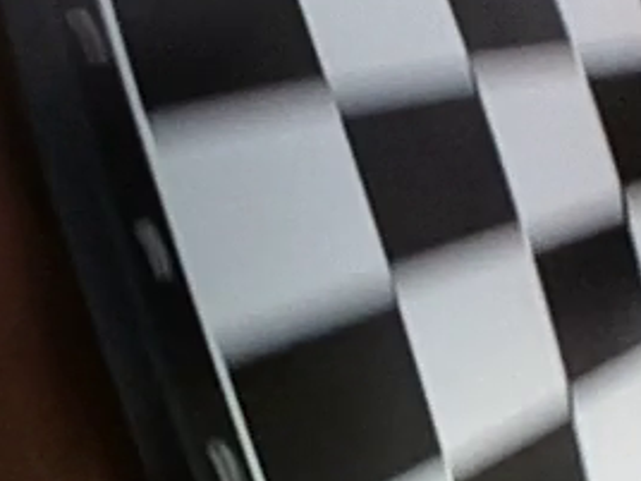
range to point column 379, row 317:
0.125 m
camera-nearest of point column 613, row 369 and point column 257, row 151:
Point column 257, row 151
more distant: point column 465, row 257 or point column 611, row 142:
Point column 611, row 142
nearest pick (point column 221, row 163, point column 553, row 211):
Point column 221, row 163
